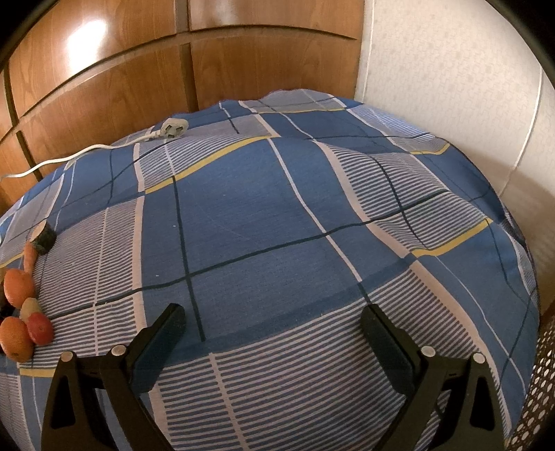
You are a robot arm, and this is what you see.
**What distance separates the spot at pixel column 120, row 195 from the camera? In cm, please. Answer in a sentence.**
The spot at pixel column 120, row 195 sits 18.2 cm from the camera.

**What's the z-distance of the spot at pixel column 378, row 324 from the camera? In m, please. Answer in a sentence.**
Relative to the camera, the spot at pixel column 378, row 324 sits at a depth of 0.084 m.

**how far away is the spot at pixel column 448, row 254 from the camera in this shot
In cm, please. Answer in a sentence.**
Relative to the camera, the spot at pixel column 448, row 254 sits at a depth of 13.8 cm.

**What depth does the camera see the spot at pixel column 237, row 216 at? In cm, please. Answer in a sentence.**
The spot at pixel column 237, row 216 has a depth from the camera of 16.0 cm.

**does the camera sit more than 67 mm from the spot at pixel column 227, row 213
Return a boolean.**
true

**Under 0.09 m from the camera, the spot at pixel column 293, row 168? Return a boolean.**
false

